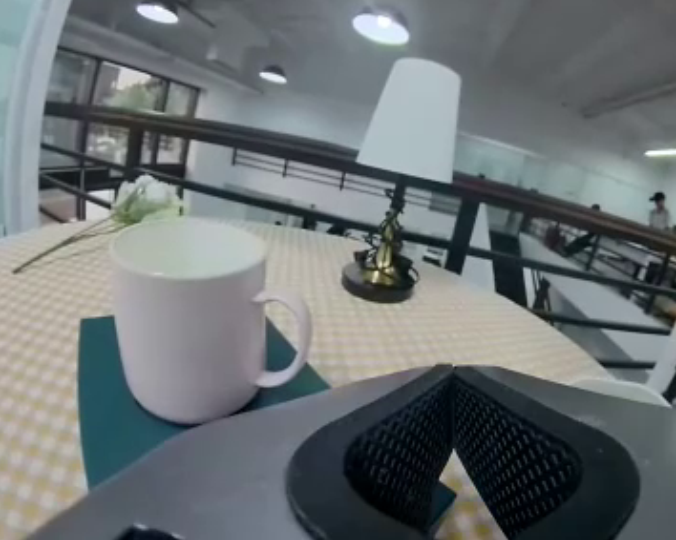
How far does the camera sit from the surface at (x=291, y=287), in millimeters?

471 millimeters

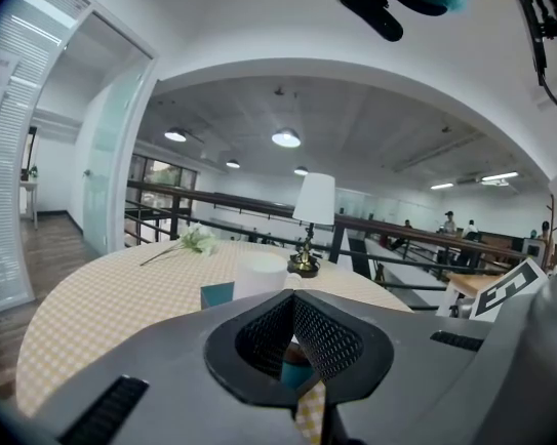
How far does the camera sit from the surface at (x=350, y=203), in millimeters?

5634 millimeters

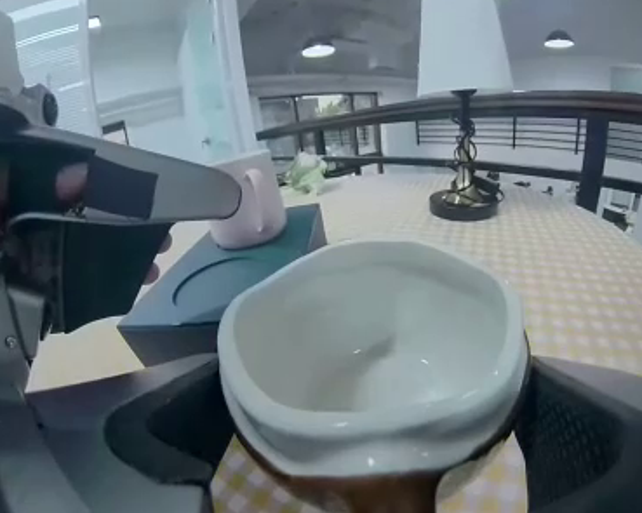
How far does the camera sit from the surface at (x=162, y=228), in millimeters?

134 millimeters

